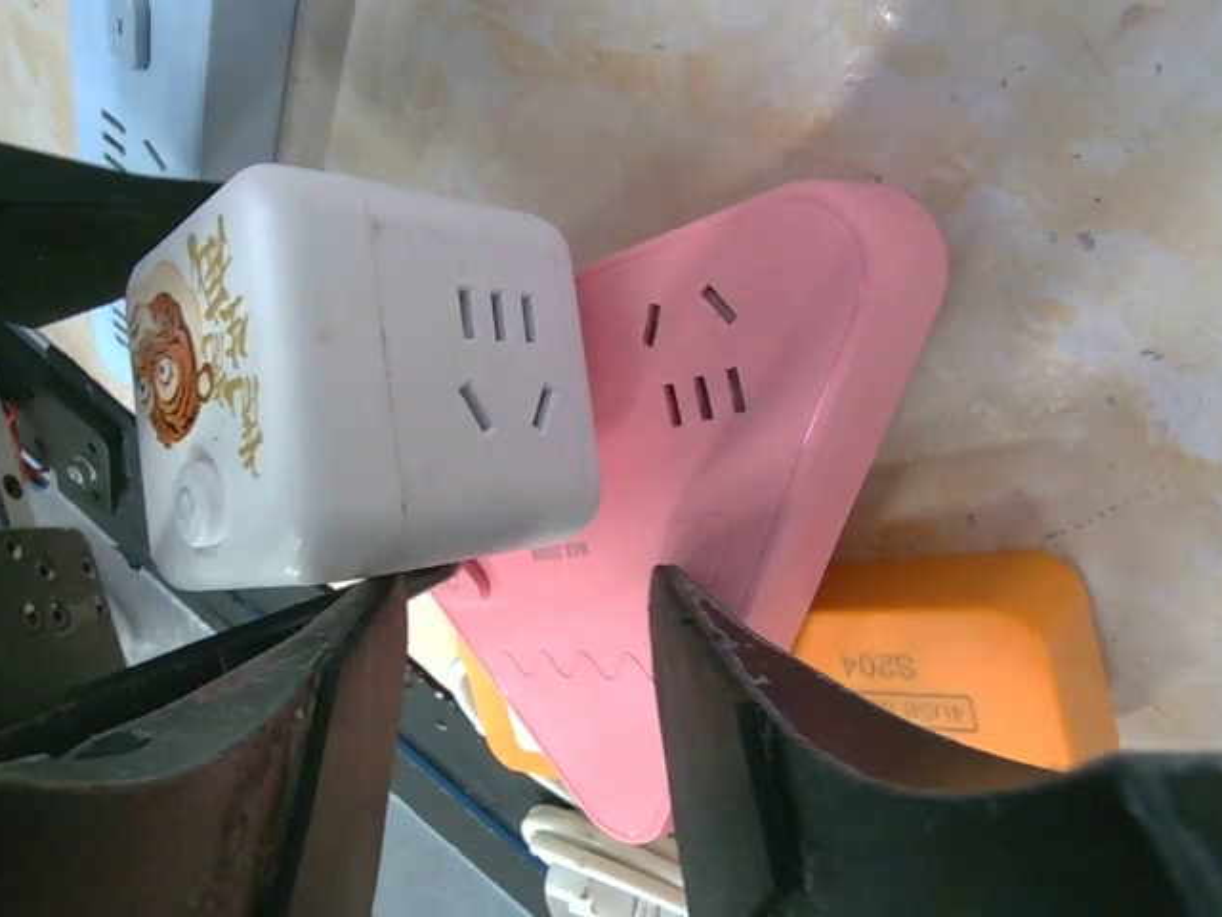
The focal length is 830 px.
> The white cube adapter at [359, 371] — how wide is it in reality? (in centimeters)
7.2 cm.
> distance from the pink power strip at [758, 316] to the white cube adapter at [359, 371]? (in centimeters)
6.1 cm.
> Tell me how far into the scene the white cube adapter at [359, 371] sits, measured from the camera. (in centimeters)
10.9 cm.
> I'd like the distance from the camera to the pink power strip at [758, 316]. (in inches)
5.0 in.
